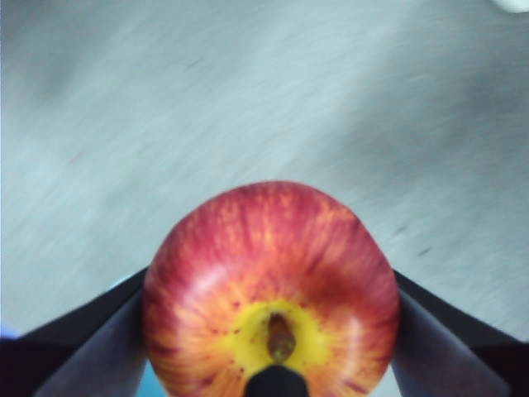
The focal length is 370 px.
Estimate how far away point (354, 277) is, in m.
0.087
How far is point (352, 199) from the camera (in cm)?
27.7
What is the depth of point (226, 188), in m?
0.276
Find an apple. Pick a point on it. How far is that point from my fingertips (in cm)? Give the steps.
Where the fingertips would meet: at (274, 286), depth ≈ 12.3 cm
Apple: at (270, 276), depth ≈ 8.4 cm
Ahead = object depth − fingertip depth = 8.4 − 12.3 = -3.9 cm
Right of the fingertips ≈ -0.1 cm
Down from the fingertips ≈ -1.2 cm
Straight-line distance = √(ahead² + right² + down²) = √((-3.9)² + (-0.1)² + (-1.2)²) = 4.1 cm
